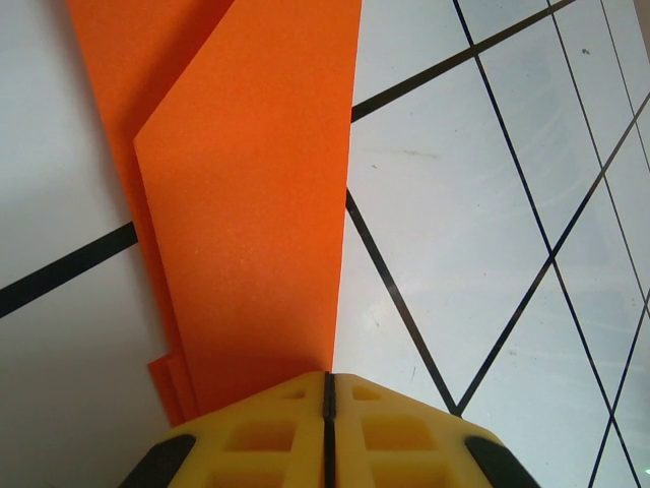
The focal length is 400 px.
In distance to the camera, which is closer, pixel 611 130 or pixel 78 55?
pixel 78 55

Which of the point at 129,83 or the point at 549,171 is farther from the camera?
the point at 549,171

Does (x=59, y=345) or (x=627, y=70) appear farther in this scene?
(x=627, y=70)

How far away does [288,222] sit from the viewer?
0.300ft

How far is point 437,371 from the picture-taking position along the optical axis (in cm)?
12.9

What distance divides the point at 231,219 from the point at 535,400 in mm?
153

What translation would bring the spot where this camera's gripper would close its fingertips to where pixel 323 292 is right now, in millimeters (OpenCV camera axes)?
(-1, -23, 4)

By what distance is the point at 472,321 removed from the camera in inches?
5.66

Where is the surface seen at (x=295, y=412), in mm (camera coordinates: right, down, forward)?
(-5, 30, 71)

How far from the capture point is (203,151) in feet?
0.261

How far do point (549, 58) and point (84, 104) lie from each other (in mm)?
229

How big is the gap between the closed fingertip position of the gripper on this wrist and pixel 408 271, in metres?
0.048

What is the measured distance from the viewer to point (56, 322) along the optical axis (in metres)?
0.068

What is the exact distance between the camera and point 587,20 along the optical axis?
0.258 meters

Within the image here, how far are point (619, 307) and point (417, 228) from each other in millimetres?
187

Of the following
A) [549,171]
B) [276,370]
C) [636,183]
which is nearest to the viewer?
[276,370]

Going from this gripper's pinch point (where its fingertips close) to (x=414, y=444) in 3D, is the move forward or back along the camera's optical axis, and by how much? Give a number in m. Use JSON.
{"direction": "back", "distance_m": 0.023}

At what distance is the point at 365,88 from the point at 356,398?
0.291 ft

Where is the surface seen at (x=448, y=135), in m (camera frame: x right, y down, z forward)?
(0.046, -0.040, 0.146)

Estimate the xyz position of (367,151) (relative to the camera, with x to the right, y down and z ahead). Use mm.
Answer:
(13, -28, 119)

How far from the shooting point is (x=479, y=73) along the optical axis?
16.6cm

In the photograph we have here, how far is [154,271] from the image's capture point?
0.078 meters

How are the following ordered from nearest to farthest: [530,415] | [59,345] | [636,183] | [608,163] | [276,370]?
[59,345]
[276,370]
[530,415]
[608,163]
[636,183]

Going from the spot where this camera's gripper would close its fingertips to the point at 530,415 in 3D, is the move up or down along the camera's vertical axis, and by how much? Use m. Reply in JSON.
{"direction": "down", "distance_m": 0.034}

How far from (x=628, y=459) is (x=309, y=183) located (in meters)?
0.251

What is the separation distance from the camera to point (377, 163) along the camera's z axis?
12.2 centimetres
